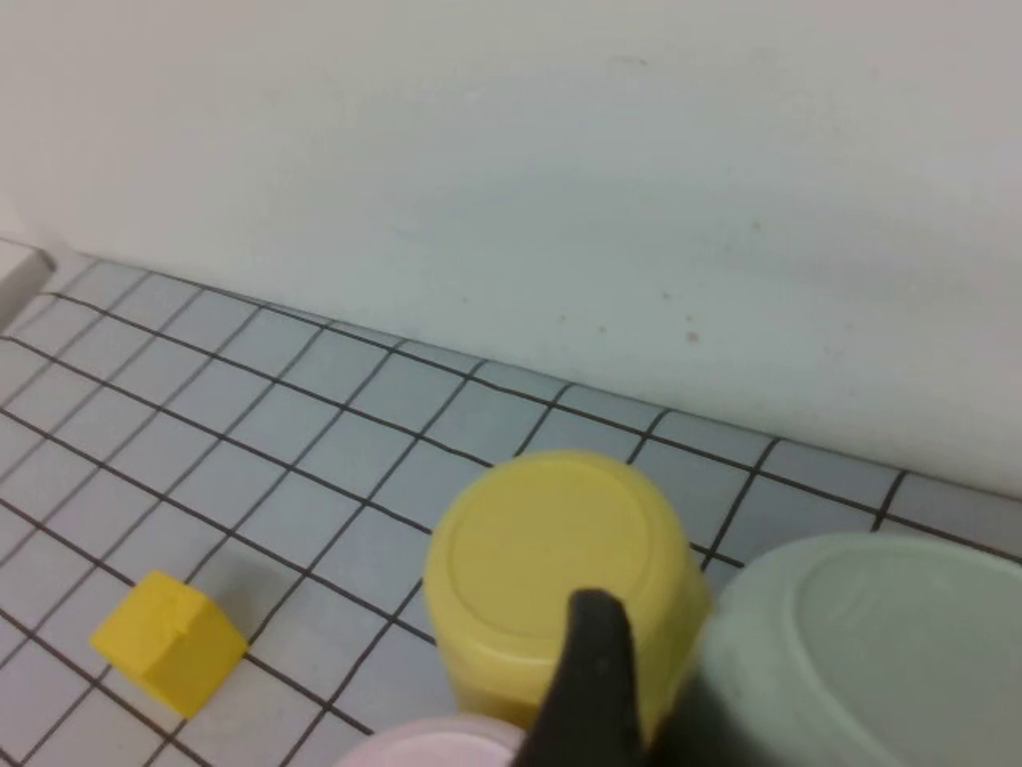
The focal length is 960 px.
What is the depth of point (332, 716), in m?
0.347
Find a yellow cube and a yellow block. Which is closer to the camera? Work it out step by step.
Yellow cube: at (165, 638), depth ≈ 34.9 cm
Yellow block: at (548, 526), depth ≈ 21.4 cm
Depths: 21.4 < 34.9
Closer to the camera: yellow block
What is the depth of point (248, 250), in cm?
48.7
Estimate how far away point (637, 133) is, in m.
0.299
